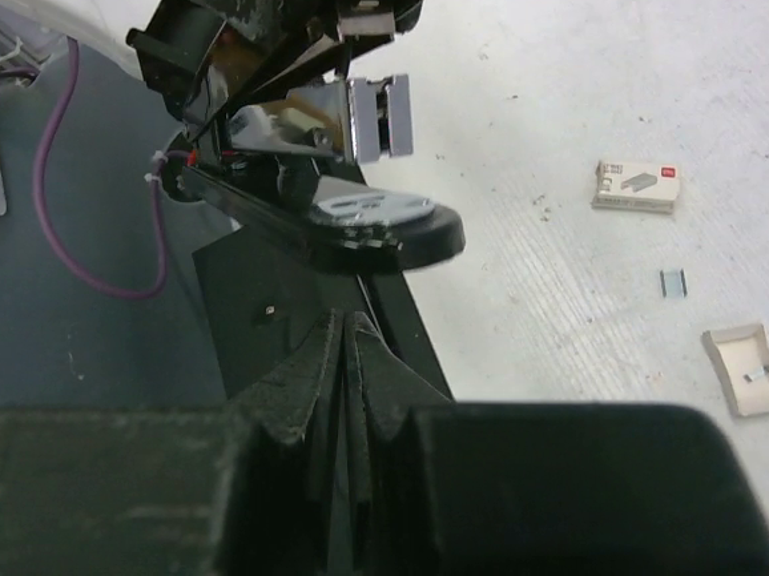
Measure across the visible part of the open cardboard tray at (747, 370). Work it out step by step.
True size ≈ 5.2 cm
Edges: (730, 328), (764, 413)
Size in the image = √((764 − 730)² + (413 − 328)²) = 92 px
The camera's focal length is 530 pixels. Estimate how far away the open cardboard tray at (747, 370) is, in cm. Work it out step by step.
Depth = focal length × true size / size in the image = 530 × 5.2 / 92 = 30.0 cm
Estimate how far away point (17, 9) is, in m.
0.39
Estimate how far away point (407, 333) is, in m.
0.40
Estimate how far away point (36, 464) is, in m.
0.03
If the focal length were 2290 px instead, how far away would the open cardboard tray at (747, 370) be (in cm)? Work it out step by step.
Depth = focal length × true size / size in the image = 2290 × 5.2 / 92 = 129.4 cm
